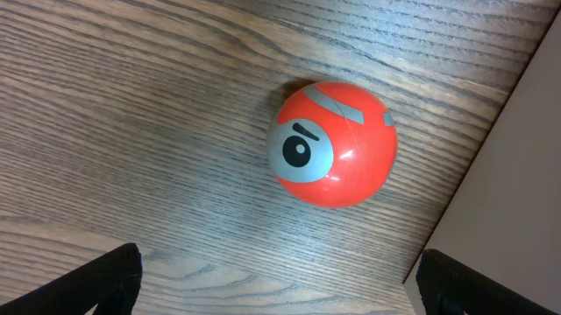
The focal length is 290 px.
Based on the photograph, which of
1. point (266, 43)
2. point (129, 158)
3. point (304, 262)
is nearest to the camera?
point (266, 43)

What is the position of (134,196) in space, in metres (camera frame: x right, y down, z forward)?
(-0.095, 0.024, 0.182)

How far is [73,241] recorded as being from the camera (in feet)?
0.645

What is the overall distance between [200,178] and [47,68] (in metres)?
0.102

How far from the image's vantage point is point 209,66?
0.152 m

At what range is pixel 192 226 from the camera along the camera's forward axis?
0.621 feet

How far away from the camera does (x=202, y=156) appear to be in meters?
0.171

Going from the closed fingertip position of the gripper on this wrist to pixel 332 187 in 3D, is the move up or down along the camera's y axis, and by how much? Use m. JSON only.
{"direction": "up", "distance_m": 0.022}

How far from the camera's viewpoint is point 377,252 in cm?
19.3

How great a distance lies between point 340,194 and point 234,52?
0.301 ft

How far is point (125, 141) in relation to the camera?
0.169 meters

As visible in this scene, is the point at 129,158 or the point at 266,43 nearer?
the point at 266,43

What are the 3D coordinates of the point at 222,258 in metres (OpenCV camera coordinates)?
(-0.042, 0.070, 0.198)

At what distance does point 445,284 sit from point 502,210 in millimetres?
84

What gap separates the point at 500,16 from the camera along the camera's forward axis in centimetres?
13.9

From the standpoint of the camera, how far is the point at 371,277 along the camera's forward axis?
201 mm

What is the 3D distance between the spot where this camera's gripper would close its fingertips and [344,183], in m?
0.039

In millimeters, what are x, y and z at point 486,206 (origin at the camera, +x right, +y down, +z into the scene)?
(106, 25, 146)

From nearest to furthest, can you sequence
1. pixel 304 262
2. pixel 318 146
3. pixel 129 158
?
pixel 318 146 < pixel 129 158 < pixel 304 262

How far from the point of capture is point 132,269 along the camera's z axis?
9.0cm

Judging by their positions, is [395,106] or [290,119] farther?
[395,106]

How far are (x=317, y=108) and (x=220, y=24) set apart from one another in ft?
0.243

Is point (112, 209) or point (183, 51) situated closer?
point (183, 51)

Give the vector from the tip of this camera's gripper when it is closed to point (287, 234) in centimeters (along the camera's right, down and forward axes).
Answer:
(0.5, 1.7, 9.4)

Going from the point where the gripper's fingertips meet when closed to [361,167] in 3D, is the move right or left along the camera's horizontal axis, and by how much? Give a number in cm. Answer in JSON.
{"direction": "right", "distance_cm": 3.2}

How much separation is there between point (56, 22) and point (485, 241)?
246 mm

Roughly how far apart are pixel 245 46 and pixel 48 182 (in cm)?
15.3
